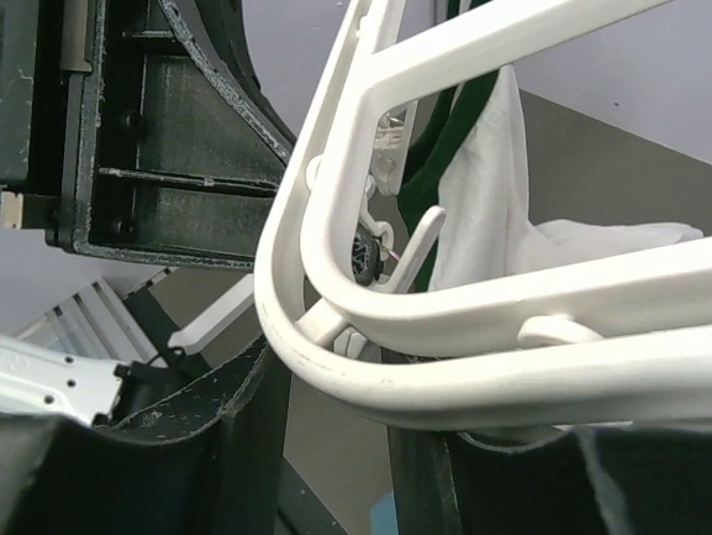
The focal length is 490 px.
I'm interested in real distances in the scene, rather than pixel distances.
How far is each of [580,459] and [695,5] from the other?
79.2 cm

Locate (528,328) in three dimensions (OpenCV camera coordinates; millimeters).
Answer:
(23, 8, 65)

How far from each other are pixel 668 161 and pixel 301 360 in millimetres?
822

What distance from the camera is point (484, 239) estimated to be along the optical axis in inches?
16.77

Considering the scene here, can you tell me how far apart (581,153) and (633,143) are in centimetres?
8.3

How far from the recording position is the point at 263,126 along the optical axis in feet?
0.439

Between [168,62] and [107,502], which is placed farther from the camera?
[168,62]

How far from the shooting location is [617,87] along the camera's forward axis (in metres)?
0.744

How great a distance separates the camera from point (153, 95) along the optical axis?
0.139 meters

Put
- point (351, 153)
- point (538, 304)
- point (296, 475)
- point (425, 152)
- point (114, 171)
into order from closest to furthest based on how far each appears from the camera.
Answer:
point (538, 304)
point (351, 153)
point (114, 171)
point (425, 152)
point (296, 475)

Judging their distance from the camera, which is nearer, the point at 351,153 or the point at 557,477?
the point at 557,477

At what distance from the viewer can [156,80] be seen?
13.9 centimetres

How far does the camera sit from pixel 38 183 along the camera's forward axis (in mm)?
128

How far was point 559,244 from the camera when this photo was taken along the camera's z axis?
587 mm

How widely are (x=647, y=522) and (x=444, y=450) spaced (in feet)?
0.110

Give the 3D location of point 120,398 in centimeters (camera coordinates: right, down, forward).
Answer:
(-20.3, 11.3, 41.1)

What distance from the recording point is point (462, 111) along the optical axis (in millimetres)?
371

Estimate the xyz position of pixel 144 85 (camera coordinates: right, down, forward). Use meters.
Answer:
(-0.062, -0.053, 0.139)

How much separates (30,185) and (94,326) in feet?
1.991

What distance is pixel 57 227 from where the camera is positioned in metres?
0.131

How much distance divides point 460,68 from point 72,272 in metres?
0.712

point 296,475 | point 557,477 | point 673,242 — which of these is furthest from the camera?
point 673,242

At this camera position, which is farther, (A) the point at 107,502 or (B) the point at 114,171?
(B) the point at 114,171
